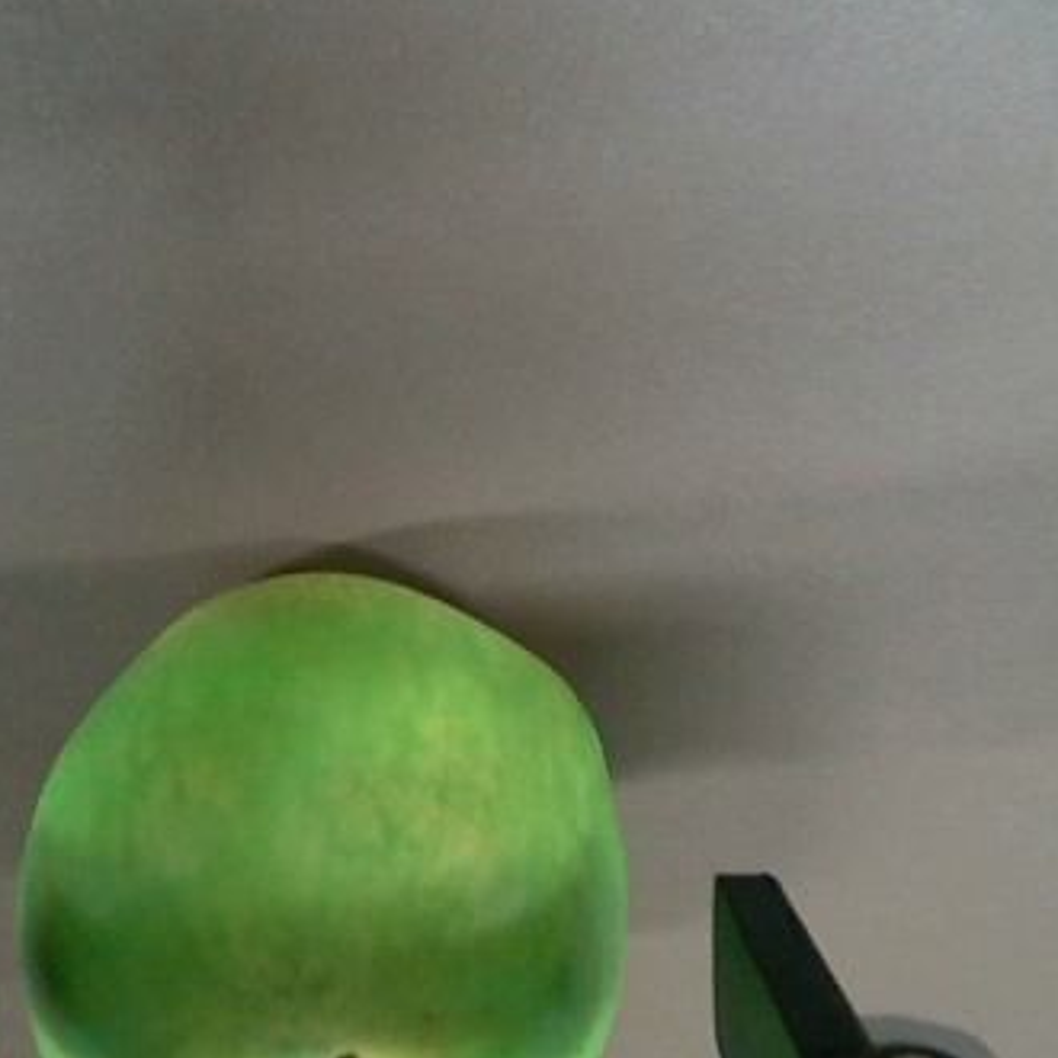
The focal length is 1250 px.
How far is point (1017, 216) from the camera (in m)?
0.163
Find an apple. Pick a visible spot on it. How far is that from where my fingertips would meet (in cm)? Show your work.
Where the fingertips would meet: at (349, 902), depth ~ 16.4 cm
Apple: at (319, 908), depth ~ 13.1 cm
Ahead = object depth - fingertip depth = 13.1 - 16.4 = -3.3 cm
Right of the fingertips ~ -0.1 cm
Down from the fingertips ~ -1.1 cm
Straight-line distance = sqrt(ahead**2 + right**2 + down**2) = sqrt((-3.3)**2 + (-0.1)**2 + (-1.1)**2) = 3.5 cm
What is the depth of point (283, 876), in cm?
13.2
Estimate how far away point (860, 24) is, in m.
0.154
